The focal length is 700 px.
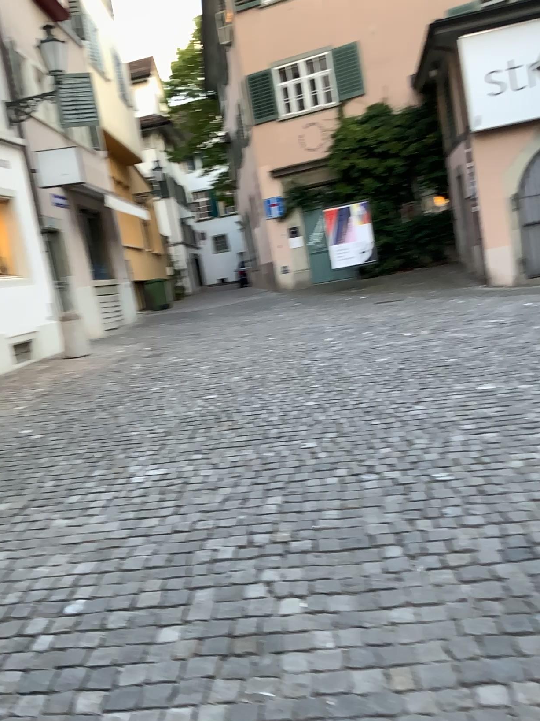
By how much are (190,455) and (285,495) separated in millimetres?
1114

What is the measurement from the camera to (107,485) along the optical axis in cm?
413

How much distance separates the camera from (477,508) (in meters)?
3.11

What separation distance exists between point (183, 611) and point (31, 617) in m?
0.60

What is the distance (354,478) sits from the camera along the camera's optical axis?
3723mm

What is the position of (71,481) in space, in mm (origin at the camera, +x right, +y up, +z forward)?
(-1209, -742, 4271)

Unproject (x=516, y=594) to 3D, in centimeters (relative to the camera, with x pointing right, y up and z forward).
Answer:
(83, -79, 238)

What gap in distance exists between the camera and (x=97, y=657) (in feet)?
7.72

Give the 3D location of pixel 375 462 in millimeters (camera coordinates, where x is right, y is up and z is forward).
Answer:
(588, -572, 3943)

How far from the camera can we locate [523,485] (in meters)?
3.31

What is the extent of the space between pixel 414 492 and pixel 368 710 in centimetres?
158

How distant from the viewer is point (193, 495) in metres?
3.79

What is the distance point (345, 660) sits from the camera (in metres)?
2.17

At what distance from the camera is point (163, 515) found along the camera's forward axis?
3540 mm

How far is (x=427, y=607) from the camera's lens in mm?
2381
